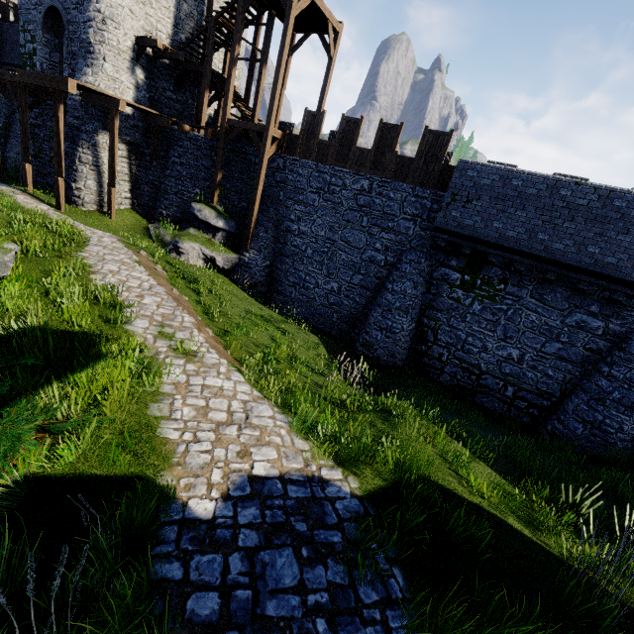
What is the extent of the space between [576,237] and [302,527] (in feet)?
40.7

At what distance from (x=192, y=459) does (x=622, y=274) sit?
44.3 feet

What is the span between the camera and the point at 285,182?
16625mm

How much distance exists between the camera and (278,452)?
5156mm

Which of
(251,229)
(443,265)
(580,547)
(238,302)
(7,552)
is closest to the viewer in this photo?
(7,552)

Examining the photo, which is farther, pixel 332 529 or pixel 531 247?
pixel 531 247

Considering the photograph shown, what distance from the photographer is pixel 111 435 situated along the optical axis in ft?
14.9

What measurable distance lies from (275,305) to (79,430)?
14.4m

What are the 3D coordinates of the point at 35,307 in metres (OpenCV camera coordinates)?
(-5.74, -0.19, 6.46)

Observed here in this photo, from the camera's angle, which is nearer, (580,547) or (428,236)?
(580,547)

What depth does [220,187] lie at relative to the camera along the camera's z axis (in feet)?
58.4

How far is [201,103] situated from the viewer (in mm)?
17531

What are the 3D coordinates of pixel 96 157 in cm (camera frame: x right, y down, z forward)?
(-1207, -876, 1736)

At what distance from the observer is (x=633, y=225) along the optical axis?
9.98 m

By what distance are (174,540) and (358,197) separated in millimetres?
14316

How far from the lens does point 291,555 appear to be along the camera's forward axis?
3705mm

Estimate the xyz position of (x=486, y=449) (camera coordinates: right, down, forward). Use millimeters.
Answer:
(4468, 3478, 8336)

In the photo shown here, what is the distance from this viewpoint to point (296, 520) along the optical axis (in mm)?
4125

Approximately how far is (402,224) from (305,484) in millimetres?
12082

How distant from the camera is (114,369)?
529 cm

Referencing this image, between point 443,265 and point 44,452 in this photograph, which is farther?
point 443,265

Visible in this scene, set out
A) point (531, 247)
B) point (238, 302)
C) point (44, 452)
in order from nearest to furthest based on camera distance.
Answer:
point (44, 452)
point (531, 247)
point (238, 302)

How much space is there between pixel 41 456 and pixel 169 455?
1.43 m
